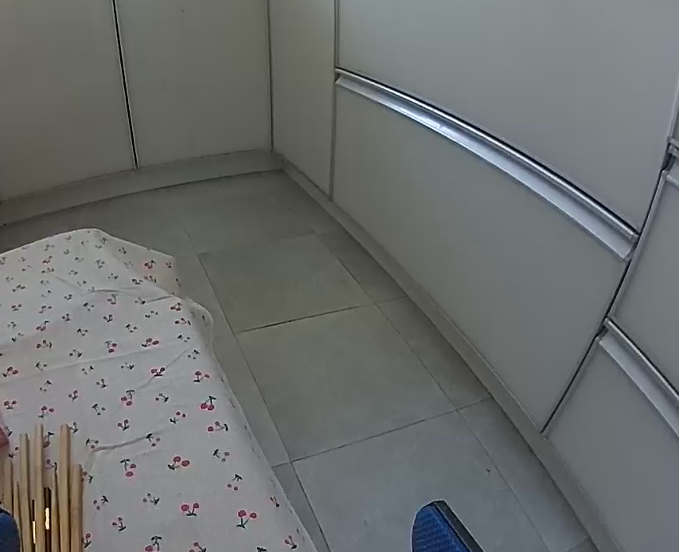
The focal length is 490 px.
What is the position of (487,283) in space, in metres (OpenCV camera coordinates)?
(0.225, 0.003, 0.721)

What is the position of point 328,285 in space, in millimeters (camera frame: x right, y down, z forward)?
(-23, 20, 1022)

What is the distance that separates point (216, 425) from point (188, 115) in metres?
1.092

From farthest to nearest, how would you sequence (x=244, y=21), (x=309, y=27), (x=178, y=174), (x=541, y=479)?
(x=178, y=174)
(x=244, y=21)
(x=309, y=27)
(x=541, y=479)

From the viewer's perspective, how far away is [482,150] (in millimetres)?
671

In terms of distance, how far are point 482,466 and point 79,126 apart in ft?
3.956

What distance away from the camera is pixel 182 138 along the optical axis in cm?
129.2

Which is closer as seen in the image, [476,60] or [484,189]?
[476,60]

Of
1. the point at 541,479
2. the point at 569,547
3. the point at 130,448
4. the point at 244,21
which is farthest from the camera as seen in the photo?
the point at 244,21

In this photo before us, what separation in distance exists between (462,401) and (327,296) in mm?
347

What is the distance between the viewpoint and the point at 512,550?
0.573 metres

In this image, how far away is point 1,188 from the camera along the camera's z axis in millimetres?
1090

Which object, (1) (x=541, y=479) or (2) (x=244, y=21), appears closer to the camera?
(1) (x=541, y=479)

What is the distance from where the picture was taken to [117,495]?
31.5 centimetres

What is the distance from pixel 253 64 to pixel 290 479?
3.563 feet

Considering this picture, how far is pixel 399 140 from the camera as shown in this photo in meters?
0.853

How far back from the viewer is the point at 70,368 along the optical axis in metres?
0.417

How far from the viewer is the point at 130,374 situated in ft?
1.383

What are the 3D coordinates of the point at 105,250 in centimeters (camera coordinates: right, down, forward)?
(-29.7, -4.1, 58.4)

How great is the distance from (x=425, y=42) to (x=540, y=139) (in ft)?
0.867

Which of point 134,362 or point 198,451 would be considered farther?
point 134,362

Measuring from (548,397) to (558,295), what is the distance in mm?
142

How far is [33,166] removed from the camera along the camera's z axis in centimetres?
111.5
